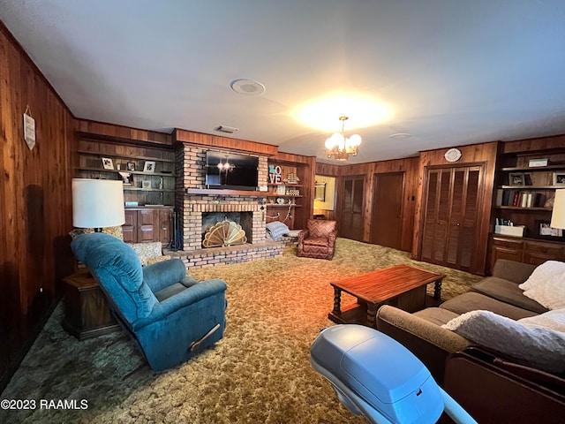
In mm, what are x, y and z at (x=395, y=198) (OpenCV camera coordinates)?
(2869, -346, 6184)

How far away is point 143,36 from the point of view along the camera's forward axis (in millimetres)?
1648

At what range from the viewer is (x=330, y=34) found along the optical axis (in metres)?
1.57

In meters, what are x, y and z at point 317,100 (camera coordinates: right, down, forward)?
(0.37, -1.18, 2.58)

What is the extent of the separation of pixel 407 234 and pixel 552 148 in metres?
2.89

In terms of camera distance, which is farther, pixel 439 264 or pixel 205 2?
pixel 439 264

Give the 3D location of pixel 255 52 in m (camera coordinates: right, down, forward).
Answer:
(-0.20, -1.16, 1.79)

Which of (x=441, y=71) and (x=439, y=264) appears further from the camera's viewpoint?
(x=439, y=264)

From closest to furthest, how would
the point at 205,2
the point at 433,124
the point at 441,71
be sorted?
1. the point at 205,2
2. the point at 441,71
3. the point at 433,124

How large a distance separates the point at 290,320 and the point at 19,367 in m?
2.10

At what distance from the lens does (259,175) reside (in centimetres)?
497

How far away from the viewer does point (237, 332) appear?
2271 millimetres

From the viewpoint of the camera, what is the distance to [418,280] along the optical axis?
9.03 feet

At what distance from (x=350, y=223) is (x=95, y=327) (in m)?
6.39

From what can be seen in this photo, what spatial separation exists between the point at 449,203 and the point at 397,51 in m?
3.86

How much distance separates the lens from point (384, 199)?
6438 mm

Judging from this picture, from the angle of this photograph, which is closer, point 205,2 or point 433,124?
point 205,2

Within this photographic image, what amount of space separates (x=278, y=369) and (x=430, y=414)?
1.49 metres

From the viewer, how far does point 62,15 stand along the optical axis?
4.82 feet

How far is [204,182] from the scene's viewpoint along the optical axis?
4363mm

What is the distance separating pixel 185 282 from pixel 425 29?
2.66m

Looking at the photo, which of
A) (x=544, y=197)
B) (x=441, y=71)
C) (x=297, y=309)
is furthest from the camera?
(x=544, y=197)

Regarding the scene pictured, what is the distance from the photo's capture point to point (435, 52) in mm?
1715
